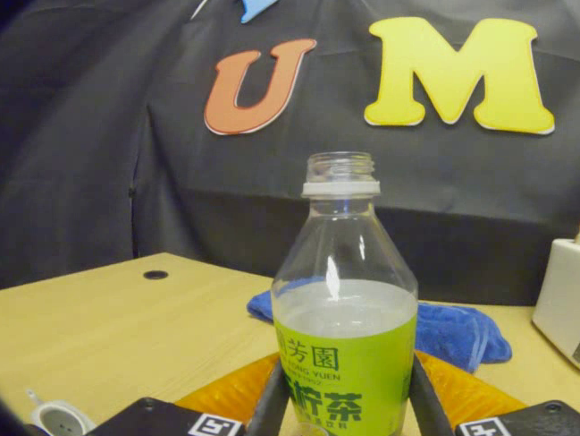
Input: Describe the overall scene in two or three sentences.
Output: A clear plastic bottle with a green label and no cap stands in front of the camera, between the dark gripper fingers at the bottom of the view. Behind it are a light wooden table, a crumpled blue cloth and something orange. A black cloth backdrop hangs at the back with colourful letter shapes on it, including a U and an M.
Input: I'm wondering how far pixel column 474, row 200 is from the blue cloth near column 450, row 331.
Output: Approx. 24.3 cm
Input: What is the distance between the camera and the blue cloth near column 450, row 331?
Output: Approx. 23.6 cm
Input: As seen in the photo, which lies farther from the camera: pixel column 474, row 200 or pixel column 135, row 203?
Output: Pixel column 135, row 203
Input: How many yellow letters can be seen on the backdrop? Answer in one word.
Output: One
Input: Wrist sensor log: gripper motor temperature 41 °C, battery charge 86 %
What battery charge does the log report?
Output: 86 %
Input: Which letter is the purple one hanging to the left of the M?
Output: That letter is a U, but it is orange-red rather than purple.
